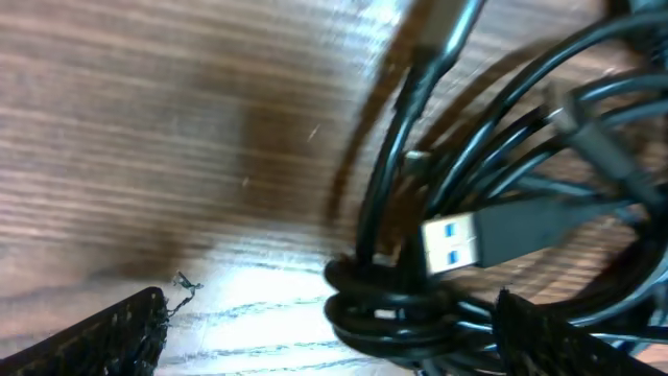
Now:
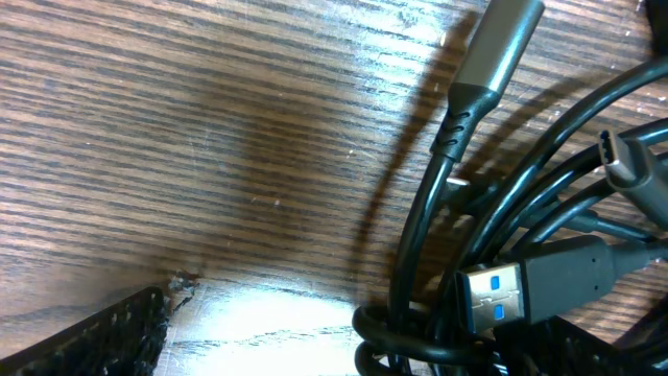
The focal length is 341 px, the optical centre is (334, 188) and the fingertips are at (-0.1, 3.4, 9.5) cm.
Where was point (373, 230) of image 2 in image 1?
[339, 206]
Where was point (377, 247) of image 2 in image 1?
[344, 222]
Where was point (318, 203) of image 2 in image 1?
[286, 183]
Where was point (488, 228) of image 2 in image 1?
[448, 182]
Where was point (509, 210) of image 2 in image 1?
[468, 166]
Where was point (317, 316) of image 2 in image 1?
[294, 288]
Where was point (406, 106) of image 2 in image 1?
[364, 86]
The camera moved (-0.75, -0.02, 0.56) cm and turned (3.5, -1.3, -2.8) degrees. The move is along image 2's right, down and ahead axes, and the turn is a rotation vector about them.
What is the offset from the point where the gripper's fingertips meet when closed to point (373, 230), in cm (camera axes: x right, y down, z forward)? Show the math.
In image 1: (339, 206)
Lens distortion: small
Without the rotation = (339, 206) rotated by (-3.5, 1.3, 2.8) degrees = (345, 227)
Shift in x = 345 - 373 = -28 px
Pixels from centre = 345 - 334 = 11 px
Depth = (focal length × move right - pixels from centre × move ahead) / shift = (341 × (-0.75) - 11 × 0.56) / (-28) = (-255.75 - 6.16) / (-28) = -261.91 / (-28) = 9.4 cm
Right of the camera = (x - centre x) × depth / focal length = (373 - 334) × 9.4 / 341 = 1.1 cm
Down from the camera = (y - centre y) × depth / focal length = (230 - 188) × 9.4 / 341 = 1.2 cm
From the fingertips = (right, down, depth) - fingertips = (1.1, 1.2, 9.4) - (-0.1, 3.4, 9.5) = (1.2, -2.2, -0.1) cm
Would closing now pinch that exact spot? no
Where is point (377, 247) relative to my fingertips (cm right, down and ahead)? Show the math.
In image 1: (344, 222)
Lens distortion: small
Without the rotation = (344, 222) rotated by (-3.5, 1.3, 2.8) degrees = (350, 244)
Shift in x = 350 - 377 = -27 px
Pixels from centre = 350 - 334 = 16 px
Depth = (focal length × move right - pixels from centre × move ahead) / shift = (341 × (-0.75) - 16 × 0.56) / (-27) = (-255.75 - 8.96) / (-27) = -264.71 / (-27) = 9.8 cm
Right of the camera = (x - centre x) × depth / focal length = (377 - 334) × 9.8 / 341 = 1.2 cm
Down from the camera = (y - centre y) × depth / focal length = (247 - 188) × 9.8 / 341 = 1.7 cm
From the fingertips = (right, down, depth) - fingertips = (1.2, 1.7, 9.8) - (-0.1, 3.4, 9.5) = (1.3, -1.7, 0.3) cm
Would closing now pinch that exact spot? maybe
